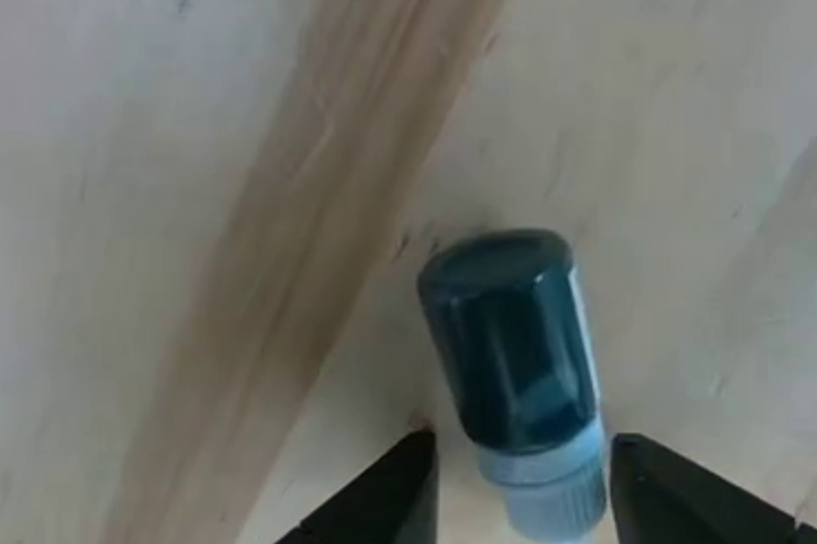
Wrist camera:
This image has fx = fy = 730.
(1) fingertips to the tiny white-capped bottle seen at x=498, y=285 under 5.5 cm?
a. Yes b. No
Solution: a
